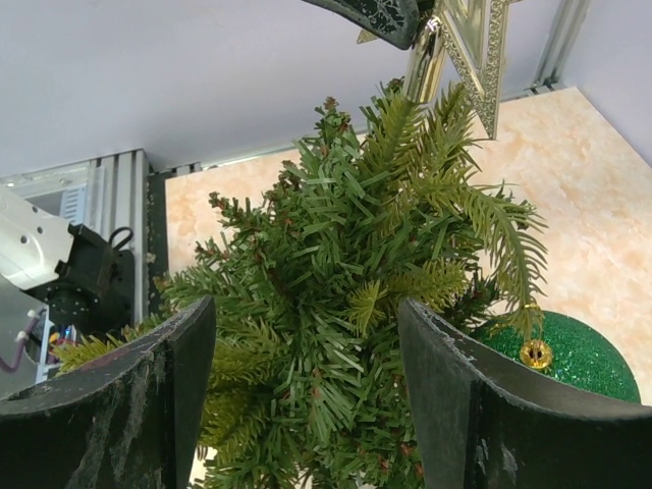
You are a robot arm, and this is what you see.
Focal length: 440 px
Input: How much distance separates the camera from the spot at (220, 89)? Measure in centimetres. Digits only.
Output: 68.3
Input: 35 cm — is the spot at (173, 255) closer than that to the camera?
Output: nope
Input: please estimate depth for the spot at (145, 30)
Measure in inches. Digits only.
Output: 23.1
